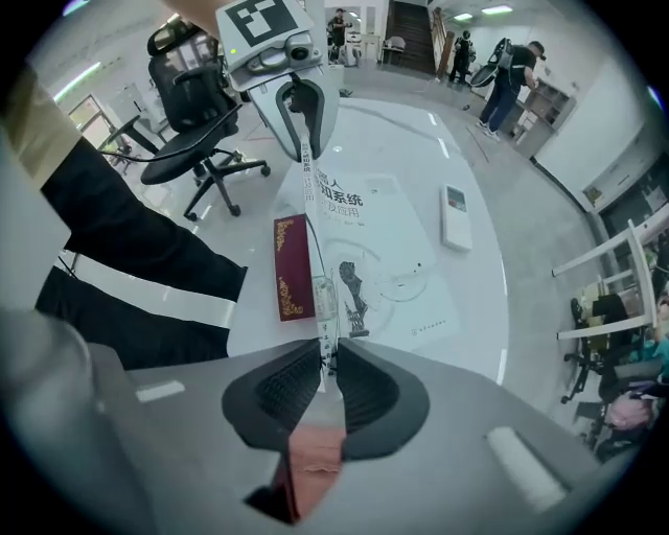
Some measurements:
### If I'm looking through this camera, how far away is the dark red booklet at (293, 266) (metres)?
Around 0.21 m.

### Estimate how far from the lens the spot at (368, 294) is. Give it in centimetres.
Around 23 cm.

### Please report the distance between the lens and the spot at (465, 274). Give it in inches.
Around 9 in.

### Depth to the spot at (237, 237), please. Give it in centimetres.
Around 79 cm.

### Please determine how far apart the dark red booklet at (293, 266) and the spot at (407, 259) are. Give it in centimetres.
Around 18 cm.

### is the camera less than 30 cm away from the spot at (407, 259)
Yes.

